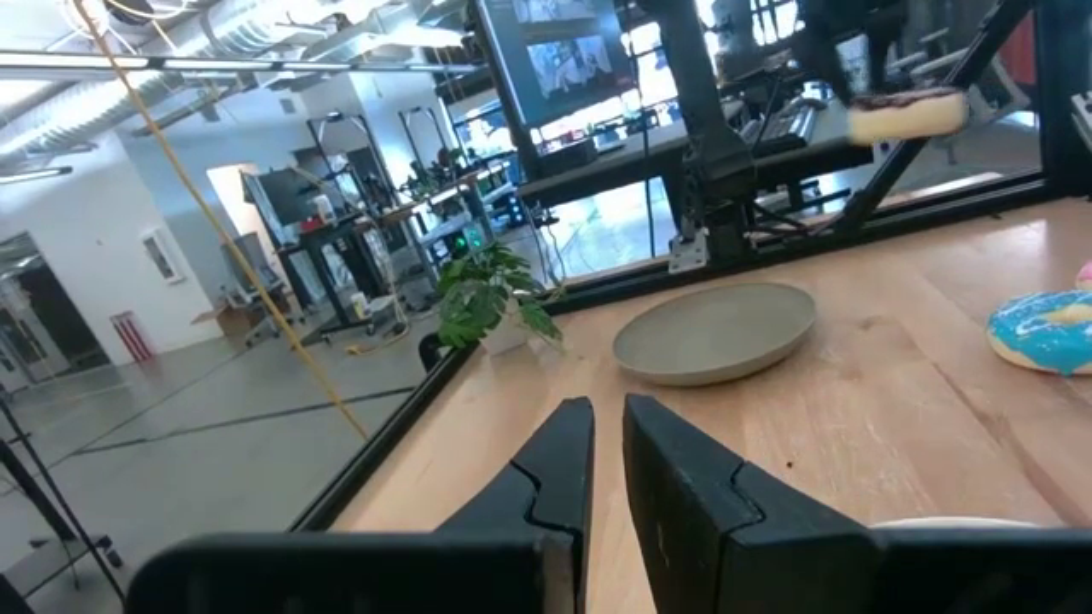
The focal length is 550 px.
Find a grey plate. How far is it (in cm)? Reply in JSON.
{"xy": [722, 331], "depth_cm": 56.4}
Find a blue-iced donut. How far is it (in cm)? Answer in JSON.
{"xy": [1041, 324], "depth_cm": 36.2}
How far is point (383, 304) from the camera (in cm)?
409.4
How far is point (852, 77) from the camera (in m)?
0.402
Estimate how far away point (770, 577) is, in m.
0.049
